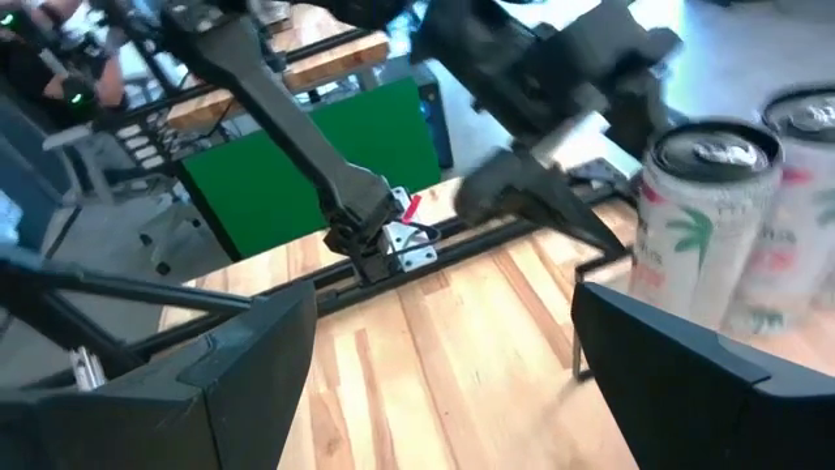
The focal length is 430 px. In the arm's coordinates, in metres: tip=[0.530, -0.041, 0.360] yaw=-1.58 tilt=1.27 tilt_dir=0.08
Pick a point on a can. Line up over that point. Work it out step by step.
Can: at (711, 171)
Going straight down, the gripper lands: below the image
Error right in the image ≈ 0.119 m
Error up in the image ≈ 0.099 m
Image right, in the arm's axes = (cos(yaw), sin(yaw)) = (cos(-1.58), sin(-1.58)) = (-0.009, -1.000)
Image up, in the arm's axes = (-sin(yaw), cos(yaw)) = (1.000, -0.009)
Move = error right × image right + error up × image up = 0.119 × (-0.009, -1.000) + 0.099 × (1.000, -0.009) = (0.098, -0.120) m
Goal = tip + move = (0.530, -0.041) + (0.098, -0.120) = (0.628, -0.161) m
Length of the move = √(0.098² + (-0.120)²) = 0.155 m
Lined up already (within 0.02 m)? 0.155 ≥ 0.02, so no
